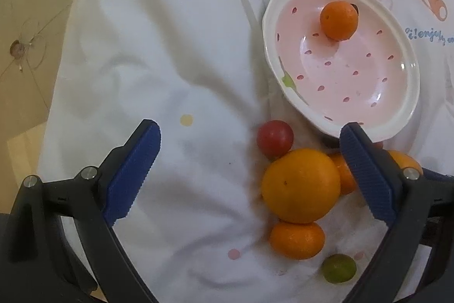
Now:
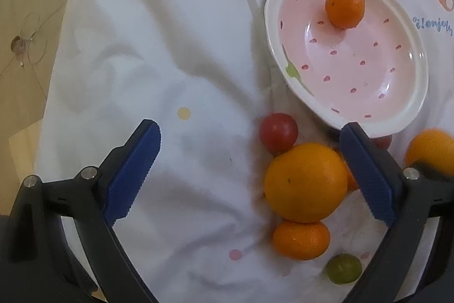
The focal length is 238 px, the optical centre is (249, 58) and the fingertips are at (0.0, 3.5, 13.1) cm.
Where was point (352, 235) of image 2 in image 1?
[345, 236]
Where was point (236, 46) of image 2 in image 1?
[235, 57]
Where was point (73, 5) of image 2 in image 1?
[78, 14]
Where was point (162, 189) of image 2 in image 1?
[164, 191]
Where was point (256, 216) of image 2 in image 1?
[254, 217]
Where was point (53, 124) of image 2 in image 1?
[58, 129]
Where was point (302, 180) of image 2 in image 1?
[298, 183]
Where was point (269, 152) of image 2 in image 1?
[266, 157]
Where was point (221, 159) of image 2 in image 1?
[220, 163]
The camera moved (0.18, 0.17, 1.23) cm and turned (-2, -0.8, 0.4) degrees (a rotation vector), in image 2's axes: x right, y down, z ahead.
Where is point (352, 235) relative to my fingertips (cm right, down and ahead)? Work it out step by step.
Same point in image 1: (345, 236)
Lens distortion: large, but it mostly cancels out here
Without the rotation = (345, 236) rotated by (2, 0.8, -0.4) degrees = (348, 224)
Disparity in y = 224 − 235 = -11 px
Pixels from centre = 224 − 58 = 166 px
Depth = (focal length × move down − pixels from centre × move ahead) ÷ disparity = (238 × 0.17 − 166 × 1.23) ÷ (-11) = (40.46 − 204.18) ÷ (-11) = -163.72 ÷ (-11) = 14.9 cm
Right of the camera ≈ 9.0 cm
Down from the camera ≈ 15.3 cm
From the fingertips = (right, down, depth) − fingertips = (9.0, 15.3, 14.9) − (0.0, 3.5, 13.1) = (9.0, 11.8, 1.8) cm
Would the fingertips close on that exact spot? no
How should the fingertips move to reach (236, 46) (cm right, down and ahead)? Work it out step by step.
Same point in image 1: (235, 57)
Lens distortion: small
Without the rotation = (235, 57) rotated by (2, 0.8, -0.4) degrees = (238, 49)
Disparity in y = 49 − 46 = 3 px, too small to triangulate
Estimated depth ≈ 19.9 cm
Right of the camera = (x − centre x) × depth ÷ focal length = (236 − 249) × 19.9 ÷ 238 = -1.1 cm
Down from the camera = (y − centre y) × depth ÷ focal length = (46 − 58) × 19.9 ÷ 238 = -1.0 cm
From the fingertips = (right, down, depth) − fingertips = (-1.1, -1.0, 19.9) − (0.0, 3.5, 13.1) = (-1.1, -4.5, 6.8) cm
Would the fingertips close on that exact spot? no
